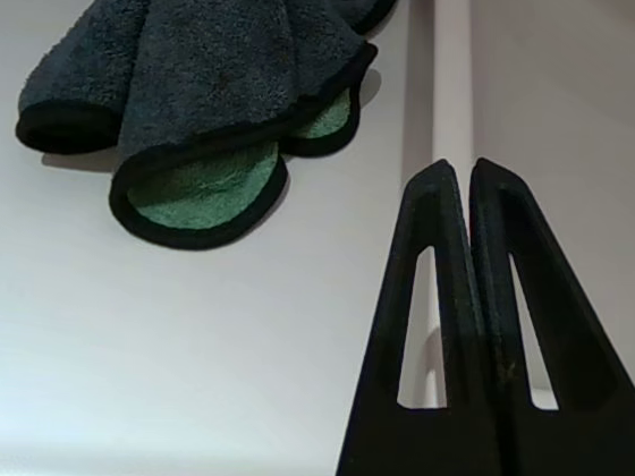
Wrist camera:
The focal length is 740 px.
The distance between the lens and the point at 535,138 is 16 inches.
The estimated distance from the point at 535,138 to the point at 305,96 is 5 inches.
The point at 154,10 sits 12 inches from the camera.
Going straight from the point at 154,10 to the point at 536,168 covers 8 inches.
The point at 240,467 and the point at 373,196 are 5 inches apart.
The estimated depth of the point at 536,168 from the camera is 15 inches.
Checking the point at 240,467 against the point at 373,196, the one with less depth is the point at 240,467.
